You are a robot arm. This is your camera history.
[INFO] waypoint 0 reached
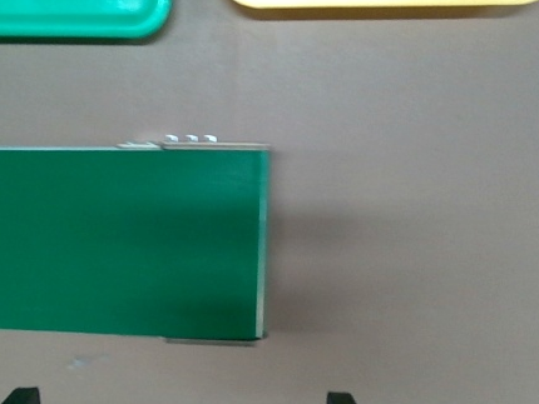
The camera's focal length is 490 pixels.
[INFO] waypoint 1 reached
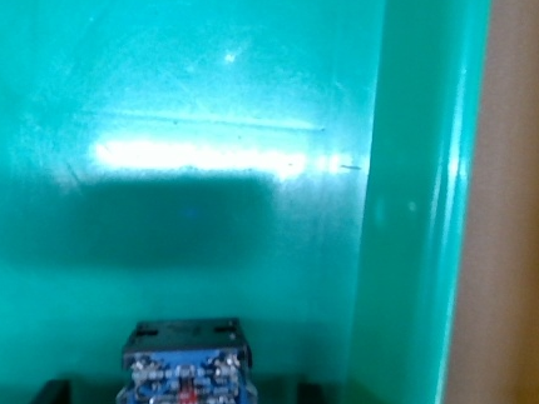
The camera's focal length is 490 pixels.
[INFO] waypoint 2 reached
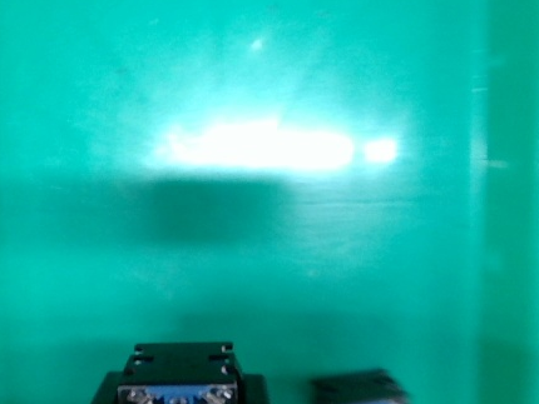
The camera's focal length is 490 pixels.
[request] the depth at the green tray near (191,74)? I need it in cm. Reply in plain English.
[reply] Along the camera's viewing axis, the green tray near (191,74) is 19.7 centimeters out.
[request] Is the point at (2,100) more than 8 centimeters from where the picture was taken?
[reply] yes
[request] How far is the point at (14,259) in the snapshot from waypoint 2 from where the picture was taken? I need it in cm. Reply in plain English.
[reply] From the lens, the point at (14,259) in the snapshot from waypoint 2 is about 19.5 centimeters away.
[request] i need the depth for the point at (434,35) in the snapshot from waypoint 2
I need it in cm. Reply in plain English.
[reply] The z-distance from the camera to the point at (434,35) in the snapshot from waypoint 2 is 20.3 centimeters.
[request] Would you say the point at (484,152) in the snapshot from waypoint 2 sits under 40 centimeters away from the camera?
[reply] yes
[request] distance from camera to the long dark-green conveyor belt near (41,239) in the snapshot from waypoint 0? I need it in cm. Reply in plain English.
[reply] The distance between the lens and the long dark-green conveyor belt near (41,239) in the snapshot from waypoint 0 is 36.4 centimeters.
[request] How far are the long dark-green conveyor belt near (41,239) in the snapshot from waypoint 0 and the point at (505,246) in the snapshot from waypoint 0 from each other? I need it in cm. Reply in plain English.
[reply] Going straight from the long dark-green conveyor belt near (41,239) in the snapshot from waypoint 0 to the point at (505,246) in the snapshot from waypoint 0 covers 39.4 centimeters.
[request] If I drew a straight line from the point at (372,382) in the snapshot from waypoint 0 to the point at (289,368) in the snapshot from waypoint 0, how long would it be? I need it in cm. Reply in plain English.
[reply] Between the point at (372,382) in the snapshot from waypoint 0 and the point at (289,368) in the snapshot from waypoint 0, the distance is 8.0 centimeters.
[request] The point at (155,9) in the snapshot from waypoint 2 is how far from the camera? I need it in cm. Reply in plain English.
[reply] The camera is separated from the point at (155,9) in the snapshot from waypoint 2 by 19.4 centimeters.
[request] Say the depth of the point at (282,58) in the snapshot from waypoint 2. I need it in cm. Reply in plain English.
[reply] The distance from the camera to the point at (282,58) in the snapshot from waypoint 2 is 19.9 centimeters.
